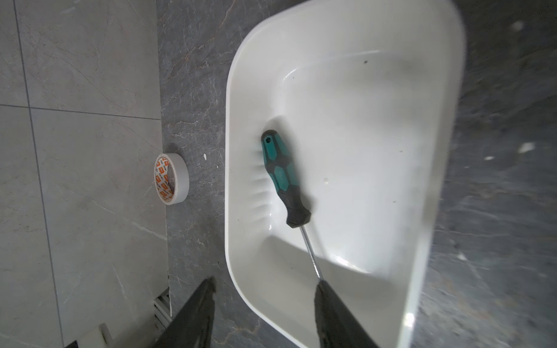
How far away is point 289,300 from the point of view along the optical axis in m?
0.206

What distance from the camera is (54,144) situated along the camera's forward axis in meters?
0.332

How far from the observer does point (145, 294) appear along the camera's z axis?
0.505 metres

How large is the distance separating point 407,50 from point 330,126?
0.075 metres

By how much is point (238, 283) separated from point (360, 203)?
0.143 meters

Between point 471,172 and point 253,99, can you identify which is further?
point 253,99

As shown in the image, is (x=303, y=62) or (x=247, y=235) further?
(x=247, y=235)

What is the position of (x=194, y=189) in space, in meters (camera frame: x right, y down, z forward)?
(-0.149, 0.025, 0.351)

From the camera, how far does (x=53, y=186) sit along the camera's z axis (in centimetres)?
33.9

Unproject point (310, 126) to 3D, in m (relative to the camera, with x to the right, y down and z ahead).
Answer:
(0.031, -0.045, 0.208)

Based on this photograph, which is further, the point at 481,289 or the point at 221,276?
the point at 221,276

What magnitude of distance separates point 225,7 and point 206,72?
81 mm

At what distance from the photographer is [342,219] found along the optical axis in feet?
0.659

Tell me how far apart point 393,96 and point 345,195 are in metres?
0.087

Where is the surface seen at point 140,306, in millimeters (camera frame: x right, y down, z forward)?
(-353, 319, 502)

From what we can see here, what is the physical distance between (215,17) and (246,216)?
25.5cm

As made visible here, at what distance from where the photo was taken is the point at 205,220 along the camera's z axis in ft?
1.128

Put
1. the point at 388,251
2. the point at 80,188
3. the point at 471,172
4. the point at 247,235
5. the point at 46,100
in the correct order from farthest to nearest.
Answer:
the point at 80,188 → the point at 46,100 → the point at 247,235 → the point at 388,251 → the point at 471,172

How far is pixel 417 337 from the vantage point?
0.585ft

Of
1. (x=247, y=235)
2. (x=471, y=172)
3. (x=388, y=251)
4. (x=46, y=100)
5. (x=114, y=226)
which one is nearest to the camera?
(x=471, y=172)

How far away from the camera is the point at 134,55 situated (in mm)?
404

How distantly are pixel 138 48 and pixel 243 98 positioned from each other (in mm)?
383

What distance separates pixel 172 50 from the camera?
0.340 meters
